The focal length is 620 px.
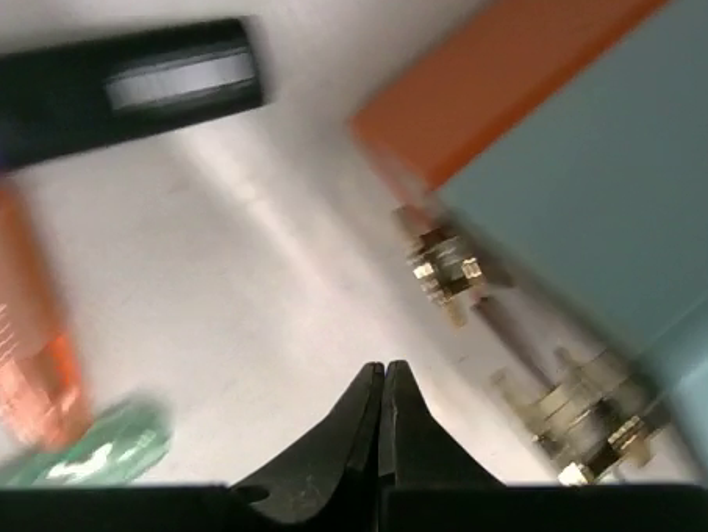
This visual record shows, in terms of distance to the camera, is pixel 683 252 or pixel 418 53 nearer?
pixel 683 252

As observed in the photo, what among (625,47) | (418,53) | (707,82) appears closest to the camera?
(707,82)

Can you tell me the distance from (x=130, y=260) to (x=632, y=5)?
0.153 metres

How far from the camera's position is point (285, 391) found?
8.94 inches

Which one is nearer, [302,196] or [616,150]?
[616,150]

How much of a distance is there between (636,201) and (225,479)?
197 millimetres

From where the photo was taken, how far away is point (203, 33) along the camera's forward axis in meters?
0.168

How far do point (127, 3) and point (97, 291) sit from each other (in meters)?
0.083

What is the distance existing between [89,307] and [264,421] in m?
0.074

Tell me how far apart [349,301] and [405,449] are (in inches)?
5.20

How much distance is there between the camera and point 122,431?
209 mm

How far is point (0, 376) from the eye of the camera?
0.611 ft

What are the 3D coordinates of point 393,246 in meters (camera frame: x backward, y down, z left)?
(-0.216, -0.007, -0.014)

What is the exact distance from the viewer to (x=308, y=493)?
72 mm

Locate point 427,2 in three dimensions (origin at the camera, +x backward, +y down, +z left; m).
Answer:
(-0.187, -0.079, -0.022)

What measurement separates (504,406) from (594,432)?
154 millimetres

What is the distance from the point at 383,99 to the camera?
0.615 ft

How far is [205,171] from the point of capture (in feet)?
0.625

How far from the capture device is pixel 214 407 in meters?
0.222

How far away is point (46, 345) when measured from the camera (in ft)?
0.613

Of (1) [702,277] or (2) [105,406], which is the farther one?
(2) [105,406]

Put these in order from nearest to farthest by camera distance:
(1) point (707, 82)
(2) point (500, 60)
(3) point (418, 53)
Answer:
(1) point (707, 82), (2) point (500, 60), (3) point (418, 53)

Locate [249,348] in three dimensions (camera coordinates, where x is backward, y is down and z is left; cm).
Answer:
(-21.7, 2.8, 3.6)
